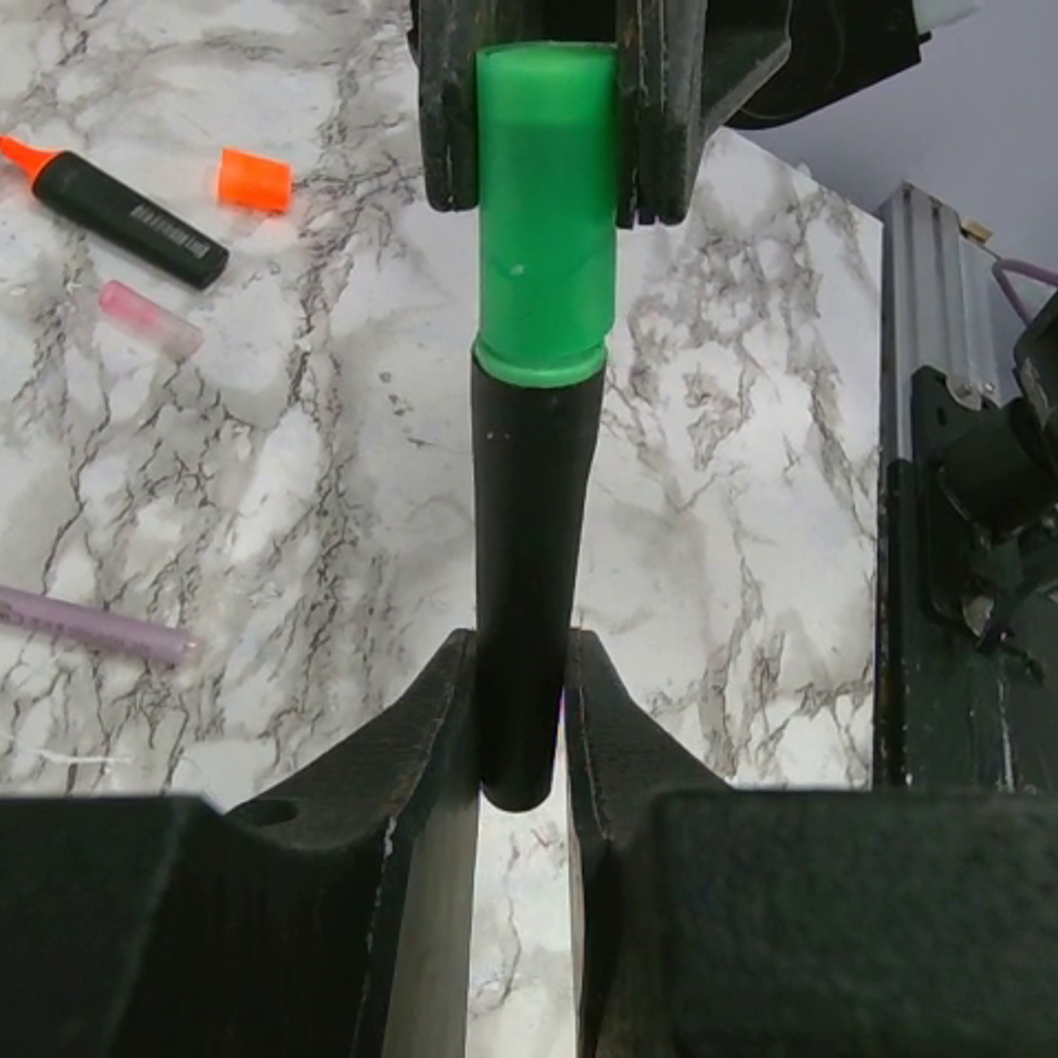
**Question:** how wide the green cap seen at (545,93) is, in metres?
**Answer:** 0.014 m

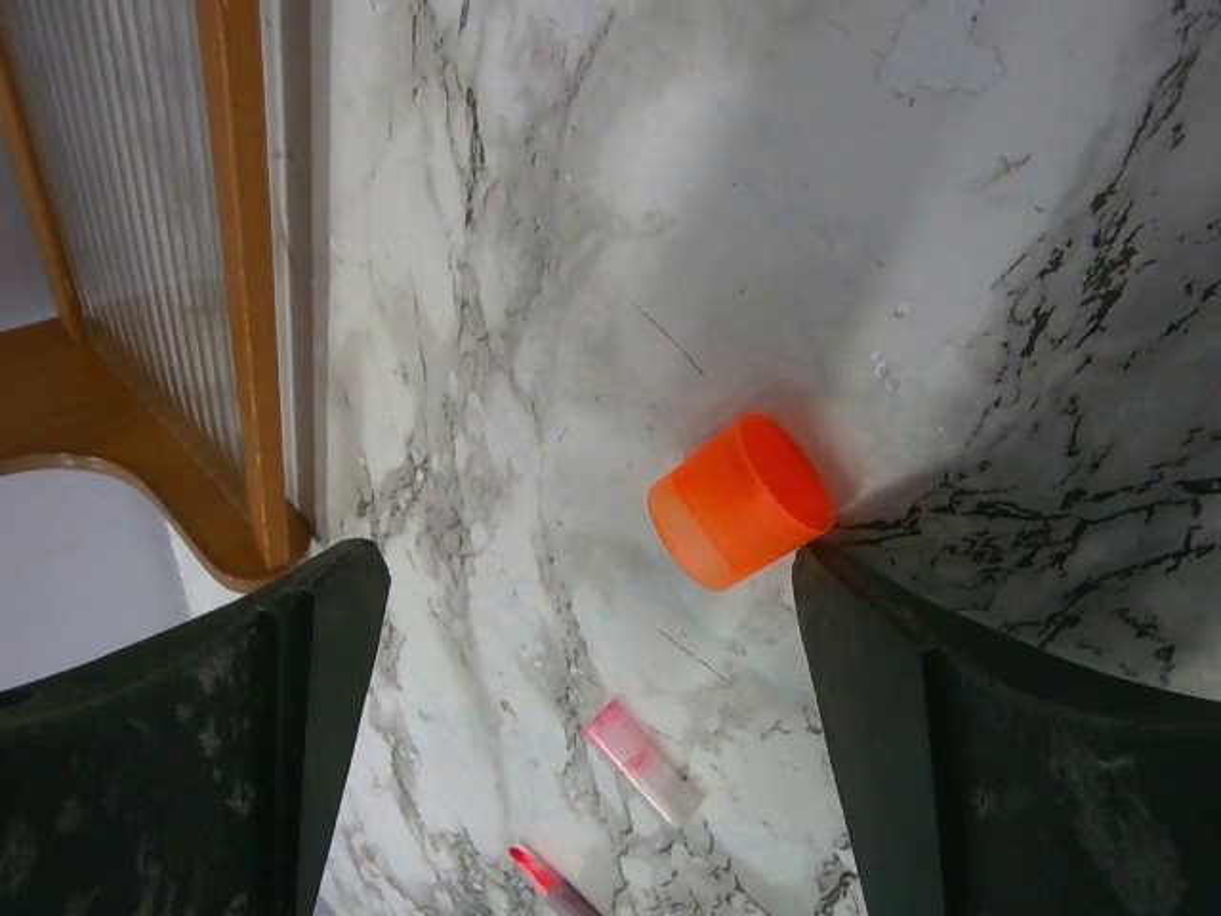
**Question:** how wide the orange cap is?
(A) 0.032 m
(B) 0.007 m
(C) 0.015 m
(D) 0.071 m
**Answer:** A

